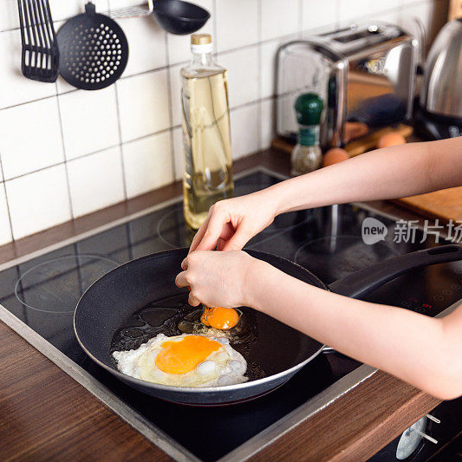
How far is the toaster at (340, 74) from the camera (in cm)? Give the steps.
Endpoints: (273, 87), (415, 87)
True size ≈ 32.4 cm
Size in pixels = 415 - 273 = 142 px
Focal length ≈ 670 px
Depth = focal length · true size / size in pixels = 670 · 32.4 / 142 = 152.9 cm
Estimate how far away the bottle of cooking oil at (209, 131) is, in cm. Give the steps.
Endpoints: (195, 33), (198, 228)
True size ≈ 37.1 cm
Size in pixels = √((198 - 195)² + (228 - 33)²) = 195 px
Depth = focal length · true size / size in pixels = 670 · 37.1 / 195 = 127.5 cm
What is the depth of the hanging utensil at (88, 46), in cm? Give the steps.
Endpoints: (91, 2), (91, 90)
True size ≈ 15.9 cm
Size in pixels = 90 - 2 = 88 px
Depth = focal length · true size / size in pixels = 670 · 15.9 / 88 = 121.1 cm
